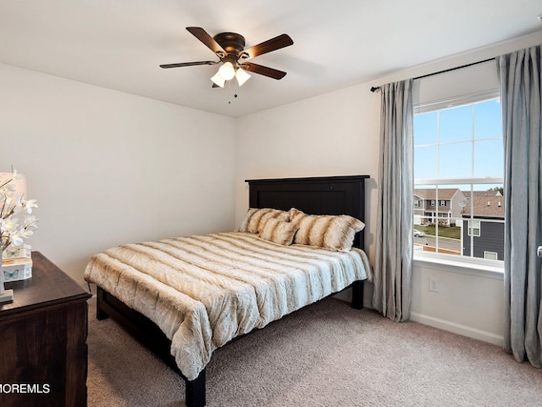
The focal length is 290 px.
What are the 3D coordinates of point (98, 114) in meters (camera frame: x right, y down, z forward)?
(-1.99, -1.02, 3.23)

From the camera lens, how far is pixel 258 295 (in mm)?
1908

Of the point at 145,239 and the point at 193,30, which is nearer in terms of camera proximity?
the point at 193,30

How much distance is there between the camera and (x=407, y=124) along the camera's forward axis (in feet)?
9.30

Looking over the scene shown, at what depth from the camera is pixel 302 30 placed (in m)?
2.18

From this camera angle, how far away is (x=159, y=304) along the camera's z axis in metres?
1.72

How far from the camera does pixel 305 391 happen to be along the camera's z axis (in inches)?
72.0

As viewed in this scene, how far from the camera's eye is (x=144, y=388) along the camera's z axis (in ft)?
5.92

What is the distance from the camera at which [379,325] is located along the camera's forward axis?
2792 mm

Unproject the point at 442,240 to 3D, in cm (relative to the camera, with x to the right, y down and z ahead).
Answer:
(168, 36, 290)

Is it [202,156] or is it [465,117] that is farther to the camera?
[202,156]

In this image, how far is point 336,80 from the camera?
3.16m

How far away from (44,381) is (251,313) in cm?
106

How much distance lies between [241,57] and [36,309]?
6.77 feet

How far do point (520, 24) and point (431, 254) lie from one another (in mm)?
1975

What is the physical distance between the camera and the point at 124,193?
3.47m

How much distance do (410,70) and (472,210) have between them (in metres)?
1.47

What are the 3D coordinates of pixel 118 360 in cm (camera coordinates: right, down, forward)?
(-113, 116, 208)

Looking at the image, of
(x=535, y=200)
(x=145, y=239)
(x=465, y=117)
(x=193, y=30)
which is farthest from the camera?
(x=145, y=239)

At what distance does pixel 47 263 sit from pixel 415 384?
2.59m

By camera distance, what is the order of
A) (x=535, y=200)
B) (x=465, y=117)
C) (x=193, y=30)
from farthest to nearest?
(x=465, y=117) > (x=535, y=200) > (x=193, y=30)

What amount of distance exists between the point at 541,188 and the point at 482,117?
811 millimetres

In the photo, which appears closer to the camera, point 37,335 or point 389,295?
point 37,335
